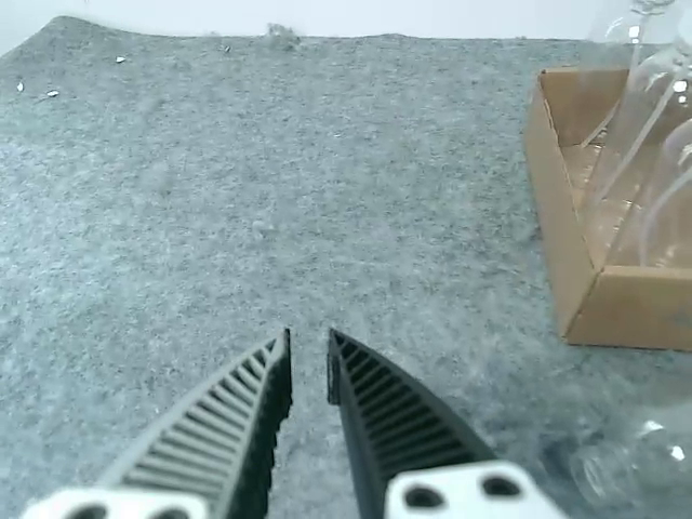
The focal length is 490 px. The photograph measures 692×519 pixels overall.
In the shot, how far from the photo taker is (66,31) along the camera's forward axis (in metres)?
0.471

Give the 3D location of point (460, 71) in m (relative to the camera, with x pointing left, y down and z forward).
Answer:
(-0.089, -0.151, 0.381)

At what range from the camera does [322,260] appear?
27.6 centimetres

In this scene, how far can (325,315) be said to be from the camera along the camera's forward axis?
9.96 inches

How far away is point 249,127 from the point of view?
0.355m

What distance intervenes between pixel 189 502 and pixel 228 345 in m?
0.180

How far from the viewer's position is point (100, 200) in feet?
1.069

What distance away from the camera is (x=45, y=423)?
234 mm

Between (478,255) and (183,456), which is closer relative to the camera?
(183,456)

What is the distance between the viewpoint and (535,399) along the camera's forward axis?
21.8 cm

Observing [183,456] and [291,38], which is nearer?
[183,456]

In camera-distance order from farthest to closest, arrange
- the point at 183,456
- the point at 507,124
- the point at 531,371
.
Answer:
the point at 507,124, the point at 531,371, the point at 183,456

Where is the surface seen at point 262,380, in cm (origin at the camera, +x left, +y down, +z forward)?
(1.9, 2.6, 10.9)

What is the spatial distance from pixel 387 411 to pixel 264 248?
19.5cm

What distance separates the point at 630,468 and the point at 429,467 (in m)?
0.134

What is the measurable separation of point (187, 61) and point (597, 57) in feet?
1.026

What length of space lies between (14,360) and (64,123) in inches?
8.27

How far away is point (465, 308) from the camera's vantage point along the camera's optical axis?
9.79 inches

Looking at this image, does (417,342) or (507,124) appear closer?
(417,342)

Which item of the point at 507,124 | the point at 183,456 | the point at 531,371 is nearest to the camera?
the point at 183,456

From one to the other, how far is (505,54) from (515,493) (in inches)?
15.19

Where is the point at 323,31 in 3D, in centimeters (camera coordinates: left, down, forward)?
(2.0, -21.0, 43.9)

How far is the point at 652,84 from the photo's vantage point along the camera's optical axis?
0.211m
